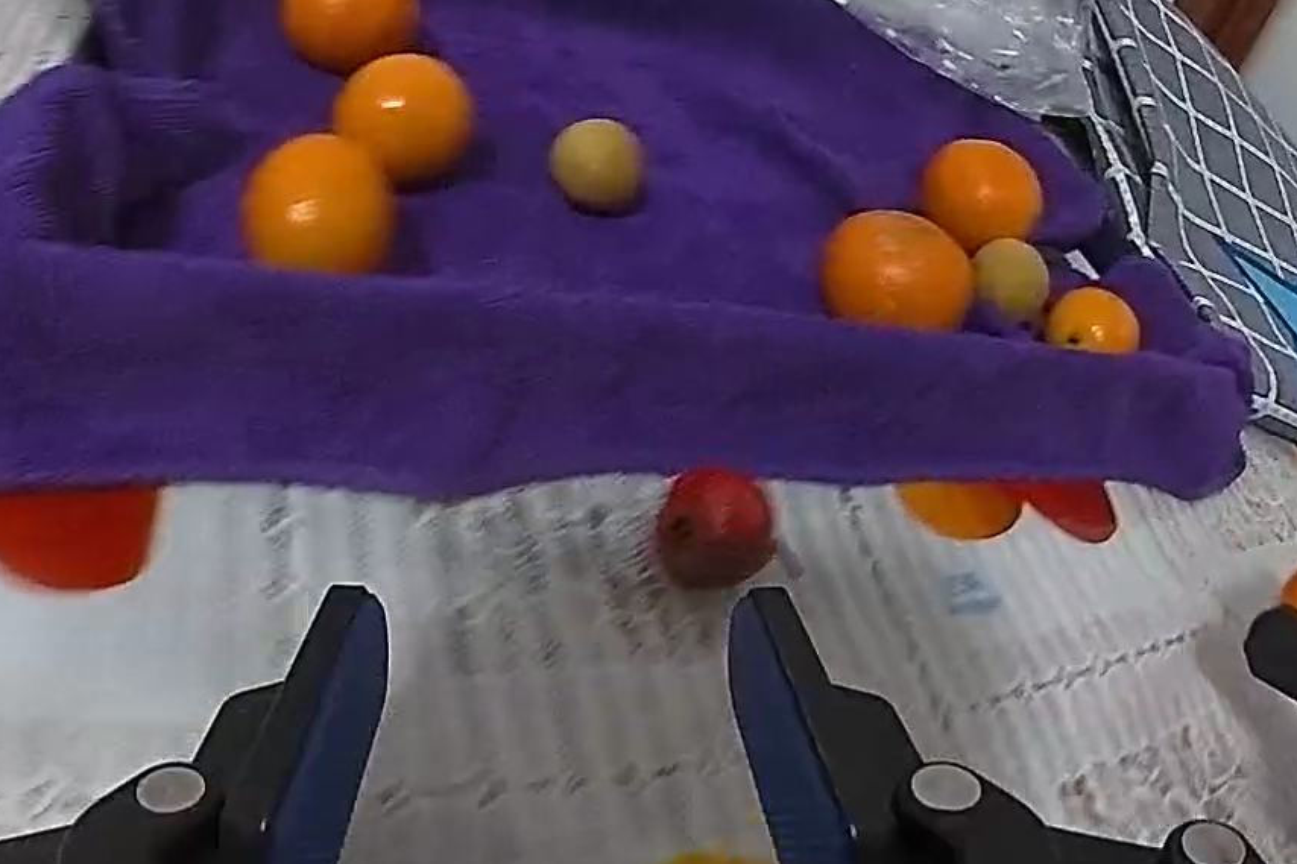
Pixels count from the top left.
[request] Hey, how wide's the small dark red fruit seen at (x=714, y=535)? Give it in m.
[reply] 0.022 metres
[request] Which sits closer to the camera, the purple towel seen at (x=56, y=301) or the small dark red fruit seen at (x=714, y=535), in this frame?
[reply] the purple towel
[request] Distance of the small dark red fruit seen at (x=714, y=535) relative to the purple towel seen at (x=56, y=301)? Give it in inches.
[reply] 4.8 inches
